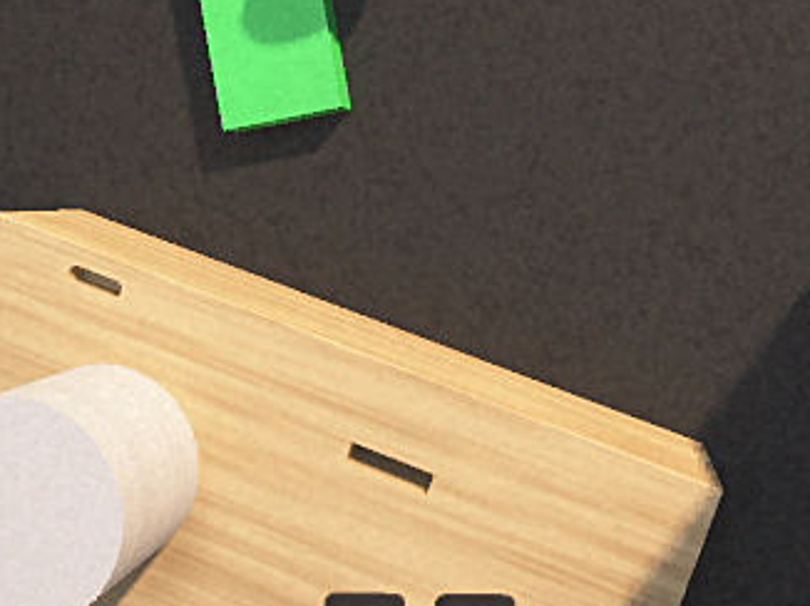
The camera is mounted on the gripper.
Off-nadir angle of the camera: 13°
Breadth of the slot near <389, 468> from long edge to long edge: 5 mm
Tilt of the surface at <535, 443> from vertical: 90°
